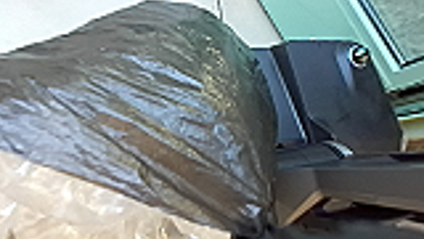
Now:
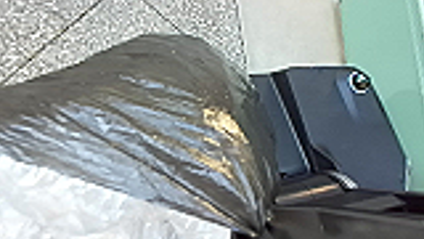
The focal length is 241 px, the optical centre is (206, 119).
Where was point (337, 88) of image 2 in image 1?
[337, 63]
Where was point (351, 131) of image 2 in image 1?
[348, 104]
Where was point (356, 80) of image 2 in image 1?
[355, 54]
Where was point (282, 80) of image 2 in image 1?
[282, 55]
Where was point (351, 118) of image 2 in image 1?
[349, 91]
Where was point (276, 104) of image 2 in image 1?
[275, 78]
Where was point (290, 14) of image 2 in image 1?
out of view
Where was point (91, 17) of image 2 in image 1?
out of view
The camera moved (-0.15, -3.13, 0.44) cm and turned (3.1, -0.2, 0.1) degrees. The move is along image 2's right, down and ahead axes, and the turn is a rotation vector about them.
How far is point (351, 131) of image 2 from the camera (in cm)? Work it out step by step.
In image 1: (348, 104)
Lens distortion: small
Corrected for the turn = (348, 104) rotated by (-3.1, 0.2, -0.1) degrees = (349, 117)
Shift in y = 117 - 131 = -14 px
Pixels from centre = 117 - 119 = -2 px
Depth = (focal length · move down - pixels from centre · move ahead) / shift = (241 · (-3.13) - (-2) · 0.44) / (-14) = (-754.33 - (-0.88)) / (-14) = -753.45 / (-14) = 53.8 cm
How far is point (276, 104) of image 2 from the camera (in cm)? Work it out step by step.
In image 1: (275, 78)
Lens distortion: small
Corrected for the turn = (275, 78) rotated by (-3.1, 0.2, -0.1) degrees = (275, 91)
Shift in y = 91 - 104 = -13 px
Pixels from centre = 91 - 119 = -28 px
Depth = (focal length · move down - pixels from centre · move ahead) / shift = (241 · (-3.13) - (-28) · 0.44) / (-13) = (-754.33 - (-12.32)) / (-13) = -742.01 / (-13) = 57.1 cm
